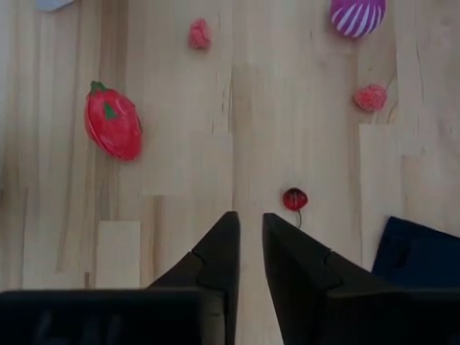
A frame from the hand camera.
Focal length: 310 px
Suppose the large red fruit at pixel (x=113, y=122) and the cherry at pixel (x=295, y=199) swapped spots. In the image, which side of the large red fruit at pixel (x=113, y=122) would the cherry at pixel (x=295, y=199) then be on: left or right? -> left
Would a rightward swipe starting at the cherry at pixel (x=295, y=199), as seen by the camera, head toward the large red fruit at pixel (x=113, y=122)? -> no
